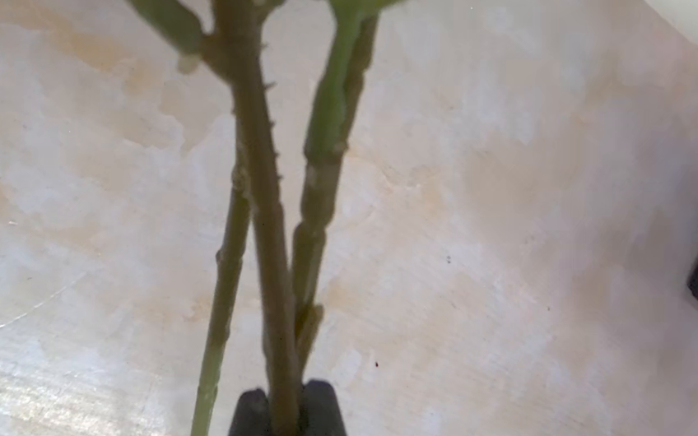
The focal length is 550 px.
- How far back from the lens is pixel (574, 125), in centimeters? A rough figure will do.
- 28 cm or so.
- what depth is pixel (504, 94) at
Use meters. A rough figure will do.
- I'd estimate 0.25 m.
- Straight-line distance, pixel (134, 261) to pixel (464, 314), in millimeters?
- Straight line: 159 mm.
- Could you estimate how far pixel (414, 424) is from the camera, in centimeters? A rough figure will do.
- That's 28 cm.
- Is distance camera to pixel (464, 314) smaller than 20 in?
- Yes
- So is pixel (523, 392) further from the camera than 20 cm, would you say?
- Yes
